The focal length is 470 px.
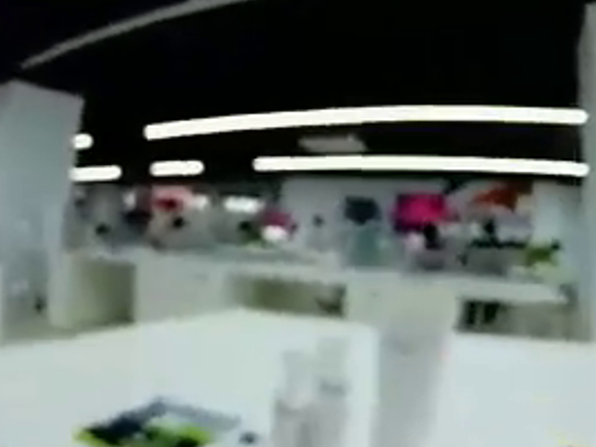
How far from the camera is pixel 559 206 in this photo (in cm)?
432.4

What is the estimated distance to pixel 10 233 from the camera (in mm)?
3835

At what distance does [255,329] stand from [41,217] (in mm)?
3865

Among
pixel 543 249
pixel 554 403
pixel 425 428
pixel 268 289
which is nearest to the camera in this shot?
pixel 425 428

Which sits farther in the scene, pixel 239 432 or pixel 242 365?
pixel 242 365

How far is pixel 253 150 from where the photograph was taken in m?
5.282

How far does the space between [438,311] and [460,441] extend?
25.3 centimetres

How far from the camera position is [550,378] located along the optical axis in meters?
0.714

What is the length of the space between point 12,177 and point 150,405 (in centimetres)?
429.9

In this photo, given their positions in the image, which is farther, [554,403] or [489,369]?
[489,369]

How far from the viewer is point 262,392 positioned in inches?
24.99

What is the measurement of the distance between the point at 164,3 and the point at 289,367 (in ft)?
11.450

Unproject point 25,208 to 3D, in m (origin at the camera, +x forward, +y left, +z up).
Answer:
(4.006, 2.595, 0.175)

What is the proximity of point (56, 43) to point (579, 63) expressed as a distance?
169.02 inches

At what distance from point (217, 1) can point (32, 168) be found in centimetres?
253.9

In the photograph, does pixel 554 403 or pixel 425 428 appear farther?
pixel 554 403

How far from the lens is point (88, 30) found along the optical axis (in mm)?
3551

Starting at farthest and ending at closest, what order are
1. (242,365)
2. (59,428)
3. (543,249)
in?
(543,249), (242,365), (59,428)

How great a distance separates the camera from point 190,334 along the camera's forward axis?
3.259 ft

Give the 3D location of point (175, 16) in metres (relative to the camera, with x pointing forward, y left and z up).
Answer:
(3.401, 0.950, 1.639)

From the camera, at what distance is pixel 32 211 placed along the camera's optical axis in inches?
159.91

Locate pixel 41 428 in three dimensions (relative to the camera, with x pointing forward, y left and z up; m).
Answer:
(0.423, 0.277, -0.217)

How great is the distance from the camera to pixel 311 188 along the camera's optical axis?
5.362 m
